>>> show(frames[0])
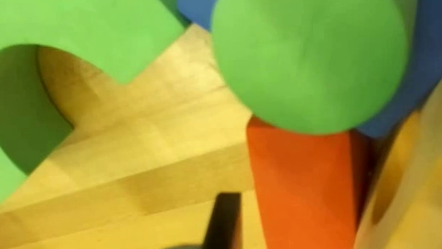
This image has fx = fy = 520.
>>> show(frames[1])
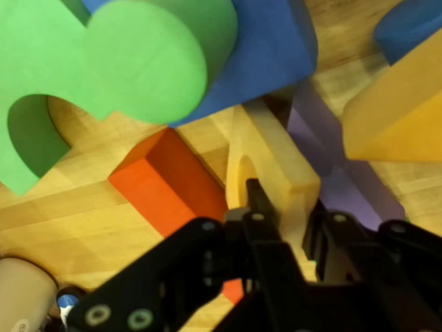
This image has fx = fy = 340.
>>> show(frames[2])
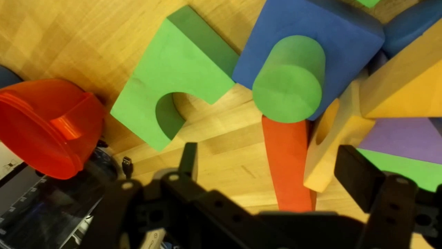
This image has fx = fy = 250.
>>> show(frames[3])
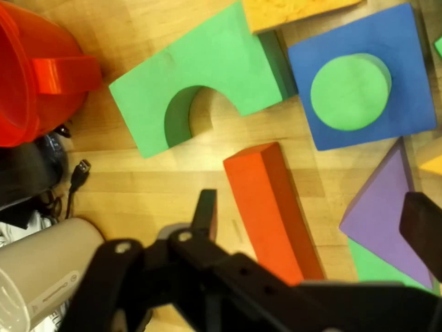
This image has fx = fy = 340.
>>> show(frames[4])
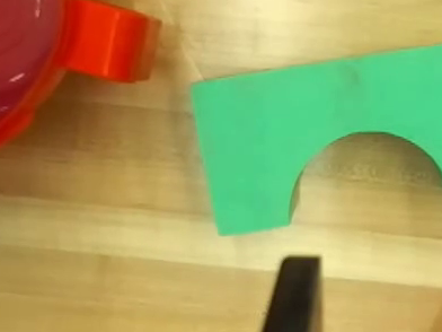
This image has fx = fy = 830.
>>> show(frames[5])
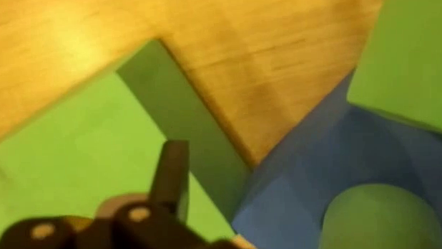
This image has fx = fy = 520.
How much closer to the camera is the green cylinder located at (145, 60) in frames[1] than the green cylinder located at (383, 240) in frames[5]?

0.045 meters

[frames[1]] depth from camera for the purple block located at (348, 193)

0.162 meters

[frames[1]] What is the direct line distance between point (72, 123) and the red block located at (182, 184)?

0.098 meters

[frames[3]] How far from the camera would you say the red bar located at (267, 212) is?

0.269 meters

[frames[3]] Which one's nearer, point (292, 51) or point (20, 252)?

point (292, 51)

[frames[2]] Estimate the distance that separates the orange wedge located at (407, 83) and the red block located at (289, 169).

0.143 meters

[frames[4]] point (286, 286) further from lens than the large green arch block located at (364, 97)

no

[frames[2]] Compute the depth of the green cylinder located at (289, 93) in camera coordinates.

0.140 meters

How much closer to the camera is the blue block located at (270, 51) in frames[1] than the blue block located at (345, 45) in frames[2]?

0.027 meters

